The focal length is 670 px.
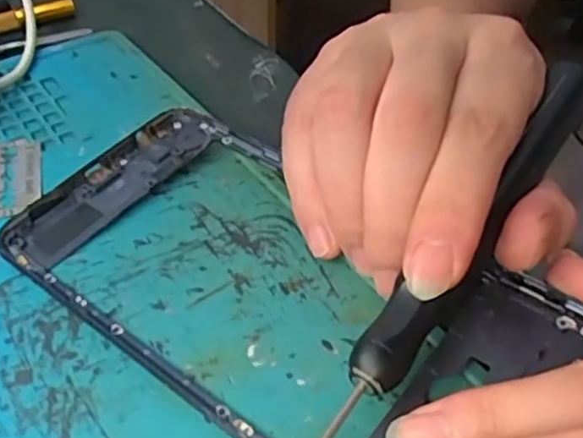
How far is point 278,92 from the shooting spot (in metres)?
0.28

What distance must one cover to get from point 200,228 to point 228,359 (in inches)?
2.05

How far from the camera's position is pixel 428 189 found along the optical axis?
6.82 inches

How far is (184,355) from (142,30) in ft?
0.62

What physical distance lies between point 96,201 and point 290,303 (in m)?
0.08

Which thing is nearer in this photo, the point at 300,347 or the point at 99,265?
the point at 300,347

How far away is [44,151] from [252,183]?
0.259 feet

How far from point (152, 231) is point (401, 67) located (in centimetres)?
9.3

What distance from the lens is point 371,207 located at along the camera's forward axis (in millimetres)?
182

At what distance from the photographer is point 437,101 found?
0.18 meters

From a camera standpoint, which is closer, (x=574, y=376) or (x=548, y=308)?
(x=574, y=376)

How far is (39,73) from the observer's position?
28.1 centimetres

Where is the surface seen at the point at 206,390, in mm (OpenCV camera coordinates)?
(-22, 45, 174)

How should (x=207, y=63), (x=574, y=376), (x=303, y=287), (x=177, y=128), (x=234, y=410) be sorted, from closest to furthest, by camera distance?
1. (x=574, y=376)
2. (x=234, y=410)
3. (x=303, y=287)
4. (x=177, y=128)
5. (x=207, y=63)

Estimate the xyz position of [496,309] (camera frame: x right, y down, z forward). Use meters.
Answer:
(0.057, 0.025, 0.186)

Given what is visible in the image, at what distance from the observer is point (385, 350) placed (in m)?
0.16

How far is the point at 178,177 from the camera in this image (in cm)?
23.4

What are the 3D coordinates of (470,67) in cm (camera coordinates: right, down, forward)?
(5.1, -4.3, 19.2)

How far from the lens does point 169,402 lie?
17.1 cm

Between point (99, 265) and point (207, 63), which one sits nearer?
point (99, 265)

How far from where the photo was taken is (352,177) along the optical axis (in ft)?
0.61

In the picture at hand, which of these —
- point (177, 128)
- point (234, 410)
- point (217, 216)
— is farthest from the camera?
point (177, 128)

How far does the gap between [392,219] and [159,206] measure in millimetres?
85
